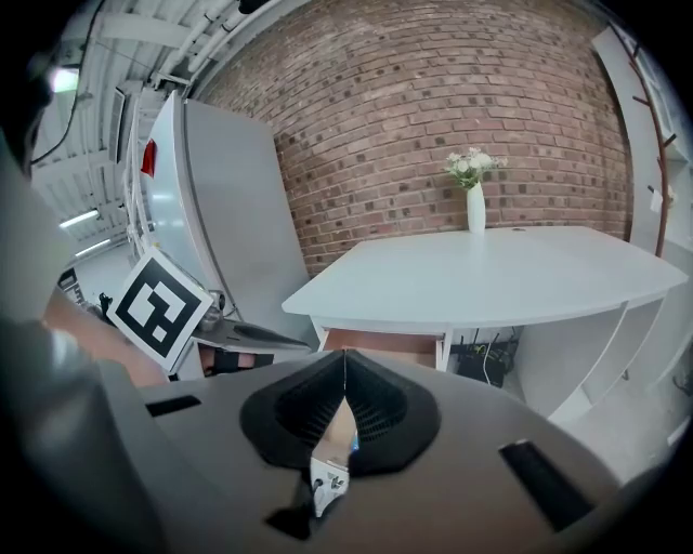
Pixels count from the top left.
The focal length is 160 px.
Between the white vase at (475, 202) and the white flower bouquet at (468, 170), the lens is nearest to the white flower bouquet.
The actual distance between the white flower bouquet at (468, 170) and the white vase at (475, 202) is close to 5.4 in.
